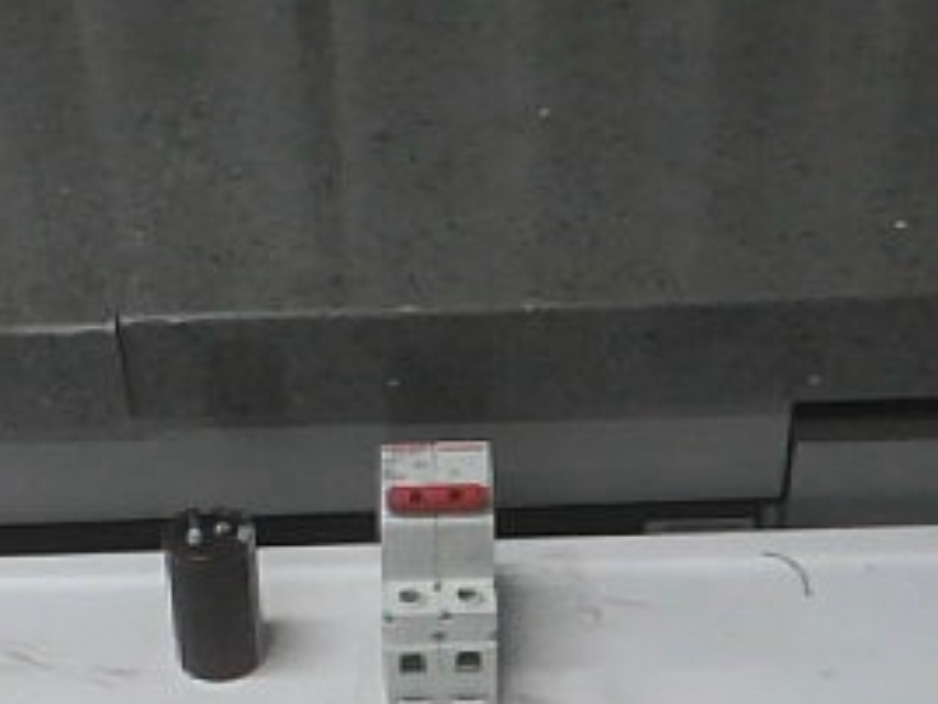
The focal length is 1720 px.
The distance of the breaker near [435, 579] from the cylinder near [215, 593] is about 71mm.
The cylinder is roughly 28mm across.
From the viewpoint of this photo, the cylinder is 547mm away.
